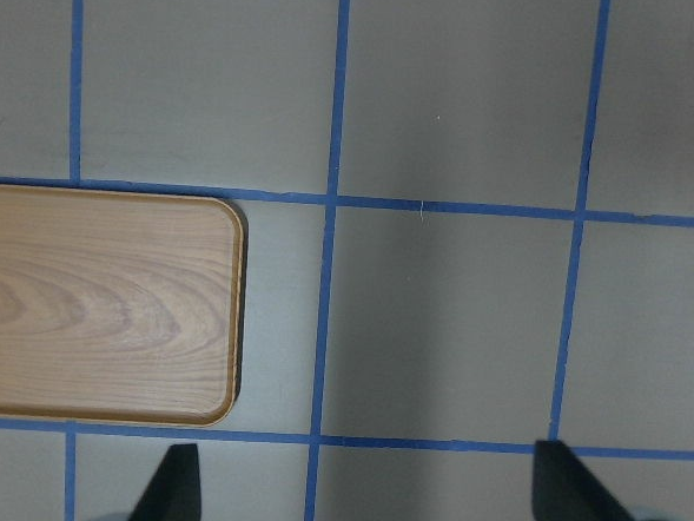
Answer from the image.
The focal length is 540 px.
Quick one: lateral offset from the jaws to the tray located at 83,305? A rough figure will do.
=> Estimate: 24 centimeters left.
I need the approach-axis distance from the fingertips to the tray located at 83,305. A rough figure will do.
=> Roughly 36 centimeters ahead of the tips.
